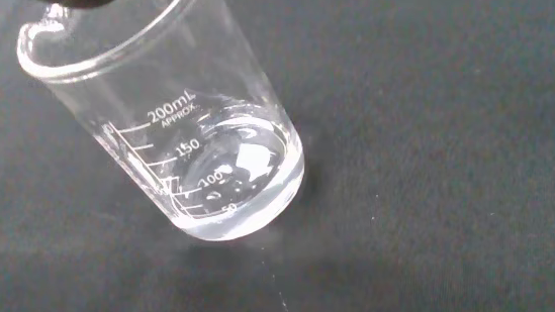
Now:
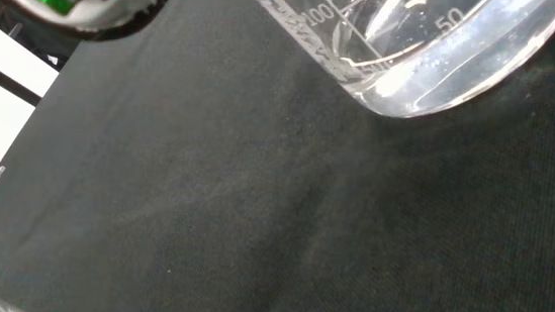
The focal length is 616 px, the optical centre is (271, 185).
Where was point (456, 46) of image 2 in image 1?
[230, 217]
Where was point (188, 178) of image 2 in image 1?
[28, 227]
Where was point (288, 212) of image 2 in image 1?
[116, 282]
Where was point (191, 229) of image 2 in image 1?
[34, 275]
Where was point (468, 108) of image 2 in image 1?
[232, 244]
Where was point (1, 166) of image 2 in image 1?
out of view
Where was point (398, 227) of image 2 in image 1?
out of view
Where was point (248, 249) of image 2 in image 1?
[84, 304]
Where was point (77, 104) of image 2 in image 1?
out of view
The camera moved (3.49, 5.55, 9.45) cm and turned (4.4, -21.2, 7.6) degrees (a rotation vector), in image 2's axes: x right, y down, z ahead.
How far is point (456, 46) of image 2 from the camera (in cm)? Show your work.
In image 1: (230, 217)
Lens distortion: small
Corrected for the turn = (230, 217) rotated by (-4.4, 21.2, -7.6) degrees = (472, 257)
Disparity in y = 257 - 46 = 211 px
Pixels from centre = 257 - 185 = 72 px
Depth = (focal length * move down - pixels from centre * move ahead) / disparity = (616 * 5.55 - 72 * 9.45) / 211 = (3418.8 - 680.4) / 211 = 2738.4 / 211 = 13.0 cm
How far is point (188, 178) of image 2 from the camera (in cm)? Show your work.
In image 1: (28, 227)
Lens distortion: small
Corrected for the turn = (28, 227) rotated by (-4.4, 21.2, -7.6) degrees = (276, 286)
Disparity in y = 286 - 178 = 108 px
Pixels from centre = 286 - 185 = 101 px
Depth = (focal length * move down - pixels from centre * move ahead) / disparity = (616 * 5.55 - 101 * 9.45) / 108 = (3418.8 - 954.45) / 108 = 2464.35 / 108 = 22.8 cm
